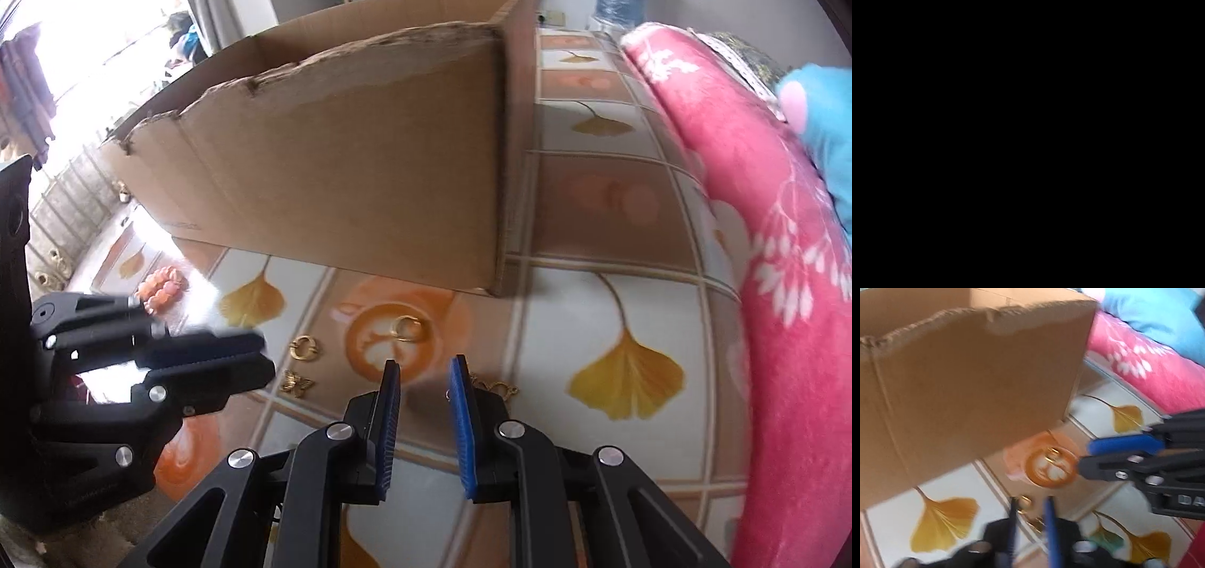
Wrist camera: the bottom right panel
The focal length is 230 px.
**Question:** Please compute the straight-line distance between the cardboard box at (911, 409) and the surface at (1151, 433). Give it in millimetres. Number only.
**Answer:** 158

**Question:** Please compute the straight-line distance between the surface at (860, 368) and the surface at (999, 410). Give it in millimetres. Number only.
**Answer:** 91

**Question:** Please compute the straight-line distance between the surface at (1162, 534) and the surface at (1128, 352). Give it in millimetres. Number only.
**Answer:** 289

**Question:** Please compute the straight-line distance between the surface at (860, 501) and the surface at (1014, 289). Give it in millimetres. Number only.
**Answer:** 222

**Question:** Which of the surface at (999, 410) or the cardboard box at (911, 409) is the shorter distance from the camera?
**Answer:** cardboard box at (911, 409)

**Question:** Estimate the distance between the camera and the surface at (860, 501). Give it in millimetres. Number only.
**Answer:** 113

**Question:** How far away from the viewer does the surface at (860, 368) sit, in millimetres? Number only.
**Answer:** 73

